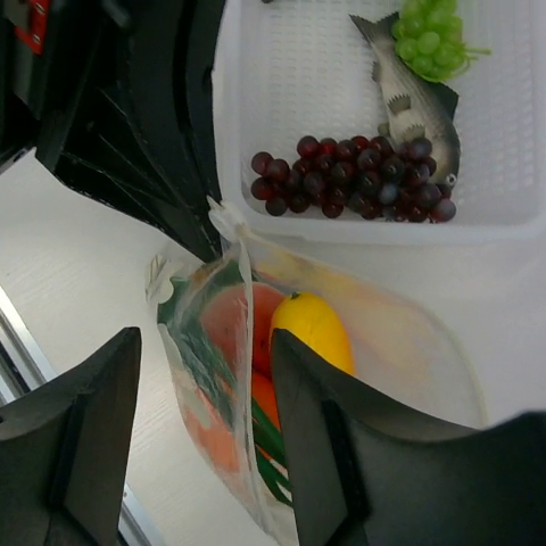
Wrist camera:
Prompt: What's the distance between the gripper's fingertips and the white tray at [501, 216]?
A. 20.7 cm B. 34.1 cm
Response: B.

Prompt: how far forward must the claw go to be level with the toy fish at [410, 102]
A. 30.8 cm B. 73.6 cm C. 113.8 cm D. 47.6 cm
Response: A.

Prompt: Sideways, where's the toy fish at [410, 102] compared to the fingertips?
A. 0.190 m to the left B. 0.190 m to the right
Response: B.

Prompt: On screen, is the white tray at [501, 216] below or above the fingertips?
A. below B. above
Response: B.

